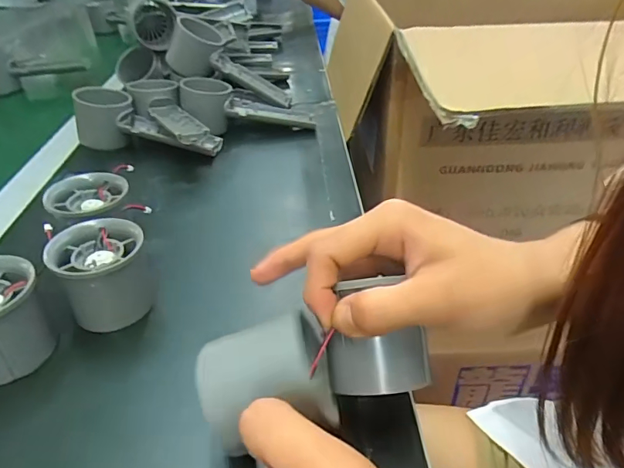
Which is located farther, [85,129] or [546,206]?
[546,206]

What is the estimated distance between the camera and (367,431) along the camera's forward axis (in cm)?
23.3

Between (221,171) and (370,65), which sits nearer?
(221,171)

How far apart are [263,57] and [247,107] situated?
19.1cm

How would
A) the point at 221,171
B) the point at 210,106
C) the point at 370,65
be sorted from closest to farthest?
the point at 221,171, the point at 210,106, the point at 370,65

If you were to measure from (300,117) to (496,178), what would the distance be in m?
0.247

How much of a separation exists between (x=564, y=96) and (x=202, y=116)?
0.410 m

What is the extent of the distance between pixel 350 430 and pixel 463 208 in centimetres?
40.7

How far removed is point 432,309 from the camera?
0.190 metres

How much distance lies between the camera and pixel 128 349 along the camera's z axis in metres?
0.289

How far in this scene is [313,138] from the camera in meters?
0.535

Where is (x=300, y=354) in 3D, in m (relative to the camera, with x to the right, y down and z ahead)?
(-0.005, 0.054, 0.208)

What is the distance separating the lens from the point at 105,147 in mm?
510

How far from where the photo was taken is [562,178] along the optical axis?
549mm

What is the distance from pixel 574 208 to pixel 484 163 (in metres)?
0.135

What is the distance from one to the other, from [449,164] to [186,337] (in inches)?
14.55

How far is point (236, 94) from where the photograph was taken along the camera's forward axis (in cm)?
58.1

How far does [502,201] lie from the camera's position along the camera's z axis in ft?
1.868

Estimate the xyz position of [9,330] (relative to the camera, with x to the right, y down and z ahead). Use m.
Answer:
(-0.160, 0.051, 0.244)

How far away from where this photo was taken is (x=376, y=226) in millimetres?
213

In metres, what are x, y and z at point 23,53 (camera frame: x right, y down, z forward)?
(-1.064, -0.665, 1.697)

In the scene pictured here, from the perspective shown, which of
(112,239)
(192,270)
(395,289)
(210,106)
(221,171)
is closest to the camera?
(395,289)

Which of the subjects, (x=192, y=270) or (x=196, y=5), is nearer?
(x=192, y=270)
